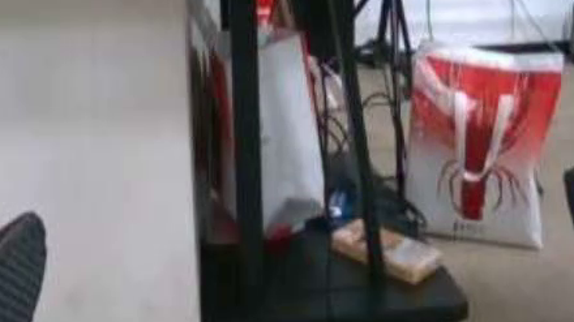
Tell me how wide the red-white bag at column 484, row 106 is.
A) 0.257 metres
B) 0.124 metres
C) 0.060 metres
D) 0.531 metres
A) 0.257 metres
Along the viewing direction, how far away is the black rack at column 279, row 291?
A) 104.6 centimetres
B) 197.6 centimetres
A) 104.6 centimetres
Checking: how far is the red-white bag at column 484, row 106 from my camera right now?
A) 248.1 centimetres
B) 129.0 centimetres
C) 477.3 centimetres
B) 129.0 centimetres
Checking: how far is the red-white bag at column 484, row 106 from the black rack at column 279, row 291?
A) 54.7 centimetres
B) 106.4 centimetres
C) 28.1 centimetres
A) 54.7 centimetres
